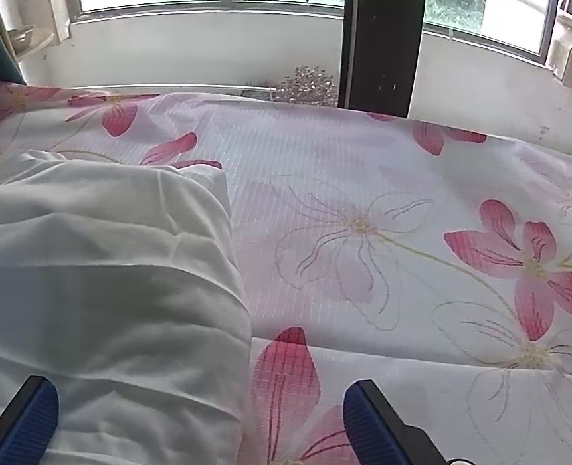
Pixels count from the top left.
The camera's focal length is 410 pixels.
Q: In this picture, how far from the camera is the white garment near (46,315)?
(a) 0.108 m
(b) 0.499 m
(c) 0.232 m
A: a
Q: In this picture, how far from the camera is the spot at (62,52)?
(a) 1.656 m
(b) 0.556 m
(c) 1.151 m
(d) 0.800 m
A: a
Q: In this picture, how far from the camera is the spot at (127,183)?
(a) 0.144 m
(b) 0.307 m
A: a
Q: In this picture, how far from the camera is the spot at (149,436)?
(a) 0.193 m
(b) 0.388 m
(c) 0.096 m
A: c
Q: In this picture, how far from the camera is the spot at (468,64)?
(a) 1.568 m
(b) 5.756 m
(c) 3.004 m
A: a
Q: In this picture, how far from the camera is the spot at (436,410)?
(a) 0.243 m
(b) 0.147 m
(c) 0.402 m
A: b
